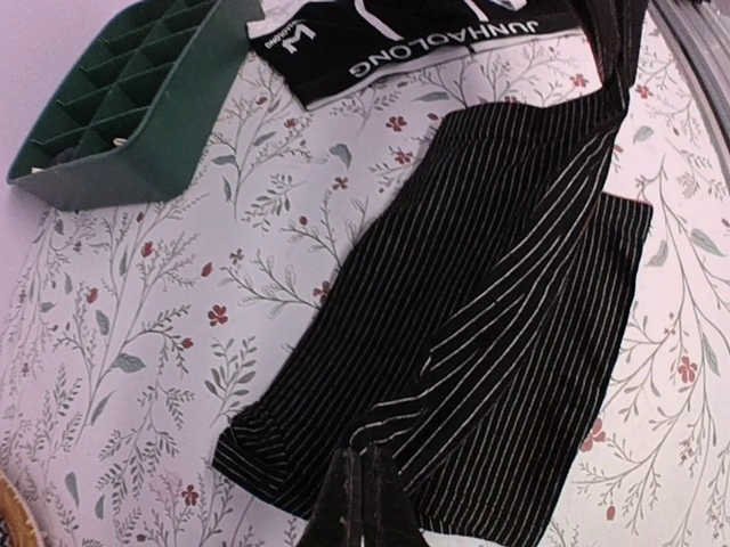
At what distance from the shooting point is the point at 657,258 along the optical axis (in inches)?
8.07

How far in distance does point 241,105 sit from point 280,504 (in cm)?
34.0

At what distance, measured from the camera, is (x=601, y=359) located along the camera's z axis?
19.0cm

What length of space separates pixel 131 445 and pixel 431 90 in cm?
36.7

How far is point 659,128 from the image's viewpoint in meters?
0.239

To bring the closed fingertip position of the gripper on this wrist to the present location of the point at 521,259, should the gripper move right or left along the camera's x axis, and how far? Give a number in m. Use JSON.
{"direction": "right", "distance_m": 0.086}

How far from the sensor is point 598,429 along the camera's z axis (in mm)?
178

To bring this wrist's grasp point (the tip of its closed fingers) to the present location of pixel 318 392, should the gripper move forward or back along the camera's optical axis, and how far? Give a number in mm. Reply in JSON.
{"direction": "forward", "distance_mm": 127}

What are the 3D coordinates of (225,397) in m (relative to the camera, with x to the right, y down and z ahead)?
(-0.089, 0.084, 0.234)

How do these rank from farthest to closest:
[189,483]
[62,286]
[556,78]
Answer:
[62,286] > [556,78] > [189,483]

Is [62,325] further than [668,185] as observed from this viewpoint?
Yes

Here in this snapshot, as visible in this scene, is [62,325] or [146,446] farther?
[62,325]

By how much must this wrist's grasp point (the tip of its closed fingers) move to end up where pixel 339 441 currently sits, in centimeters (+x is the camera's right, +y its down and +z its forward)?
(-1.3, 4.6, 11.1)

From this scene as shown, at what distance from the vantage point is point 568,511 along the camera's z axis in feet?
0.539

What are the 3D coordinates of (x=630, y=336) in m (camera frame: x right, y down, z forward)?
(0.161, 0.041, 0.193)

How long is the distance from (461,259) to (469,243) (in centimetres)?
1.2

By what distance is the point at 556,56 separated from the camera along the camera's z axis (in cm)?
29.0

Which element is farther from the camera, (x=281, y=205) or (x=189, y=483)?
(x=281, y=205)

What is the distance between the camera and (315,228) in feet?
0.882

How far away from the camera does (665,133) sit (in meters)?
0.236

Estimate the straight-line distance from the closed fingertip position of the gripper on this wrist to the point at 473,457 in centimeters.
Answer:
12.0

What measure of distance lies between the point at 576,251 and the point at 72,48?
1.988ft

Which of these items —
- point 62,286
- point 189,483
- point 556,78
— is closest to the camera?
point 189,483

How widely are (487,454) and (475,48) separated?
32.8 centimetres

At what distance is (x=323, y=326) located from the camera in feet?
0.779

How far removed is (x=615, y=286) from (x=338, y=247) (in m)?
0.181

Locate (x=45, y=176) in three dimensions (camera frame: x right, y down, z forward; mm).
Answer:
(-289, -84, 267)
